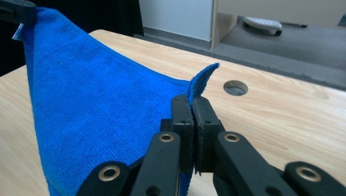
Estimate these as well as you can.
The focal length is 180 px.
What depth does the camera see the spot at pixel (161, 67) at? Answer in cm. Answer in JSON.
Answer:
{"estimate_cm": 44.4}
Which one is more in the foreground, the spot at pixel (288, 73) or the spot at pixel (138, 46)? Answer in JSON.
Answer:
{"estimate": "spot at pixel (138, 46)"}
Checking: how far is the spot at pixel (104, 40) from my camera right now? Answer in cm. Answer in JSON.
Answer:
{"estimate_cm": 58.3}
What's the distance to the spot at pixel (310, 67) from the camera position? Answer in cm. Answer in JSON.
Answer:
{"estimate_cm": 130.9}
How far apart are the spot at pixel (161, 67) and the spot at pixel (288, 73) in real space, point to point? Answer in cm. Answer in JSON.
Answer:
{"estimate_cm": 120.5}
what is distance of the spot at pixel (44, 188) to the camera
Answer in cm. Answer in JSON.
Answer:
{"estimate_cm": 25.1}
